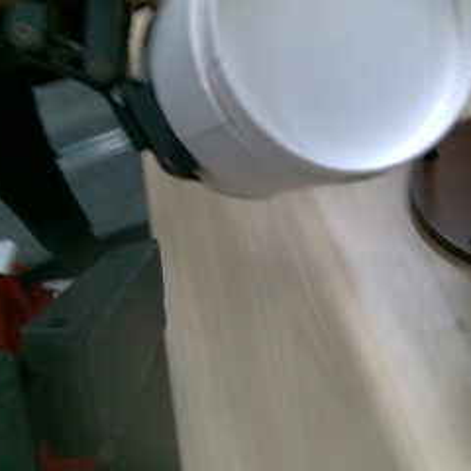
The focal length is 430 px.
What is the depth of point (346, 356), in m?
0.216
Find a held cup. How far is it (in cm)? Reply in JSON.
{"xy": [316, 89], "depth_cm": 9.3}
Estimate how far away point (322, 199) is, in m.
0.270
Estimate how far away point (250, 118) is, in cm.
9.0
